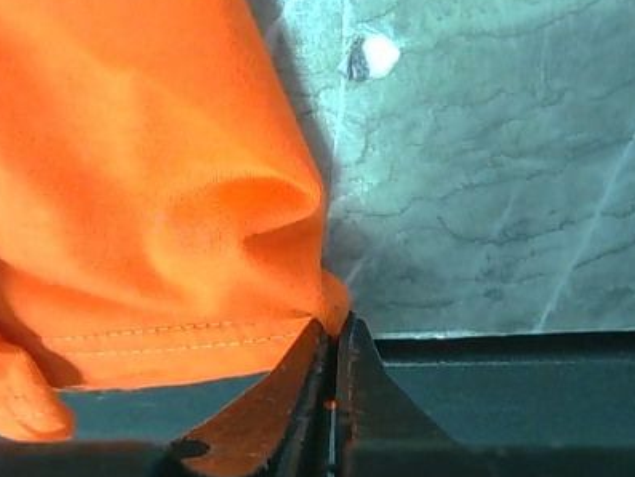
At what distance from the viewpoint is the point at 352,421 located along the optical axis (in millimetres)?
85

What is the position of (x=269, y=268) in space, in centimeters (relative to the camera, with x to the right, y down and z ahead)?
(-1.0, 0.6, 13.3)

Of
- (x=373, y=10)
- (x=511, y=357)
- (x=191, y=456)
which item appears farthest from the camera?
(x=511, y=357)

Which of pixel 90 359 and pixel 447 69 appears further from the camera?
pixel 90 359

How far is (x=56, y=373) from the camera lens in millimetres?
177

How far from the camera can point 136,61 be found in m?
0.11

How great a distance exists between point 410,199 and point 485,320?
1.49 inches

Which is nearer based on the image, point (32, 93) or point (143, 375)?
point (32, 93)

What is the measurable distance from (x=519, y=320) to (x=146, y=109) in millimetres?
90

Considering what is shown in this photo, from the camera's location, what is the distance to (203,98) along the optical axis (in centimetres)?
11.2

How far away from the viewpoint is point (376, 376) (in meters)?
0.10

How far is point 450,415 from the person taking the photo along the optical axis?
0.17m

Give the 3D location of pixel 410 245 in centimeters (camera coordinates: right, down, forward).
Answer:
(2.0, 0.2, 13.3)

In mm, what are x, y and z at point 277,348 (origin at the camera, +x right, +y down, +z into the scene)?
(-9, 27, 152)

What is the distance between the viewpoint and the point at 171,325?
0.513 ft

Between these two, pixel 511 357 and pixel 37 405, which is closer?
pixel 511 357

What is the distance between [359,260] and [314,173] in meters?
0.03

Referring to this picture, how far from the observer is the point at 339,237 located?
0.14m

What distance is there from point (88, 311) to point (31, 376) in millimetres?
31

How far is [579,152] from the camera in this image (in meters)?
0.11

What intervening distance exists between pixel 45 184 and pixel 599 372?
12.9cm

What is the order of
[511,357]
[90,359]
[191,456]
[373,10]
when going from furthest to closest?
[90,359], [511,357], [373,10], [191,456]

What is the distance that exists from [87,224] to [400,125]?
71mm
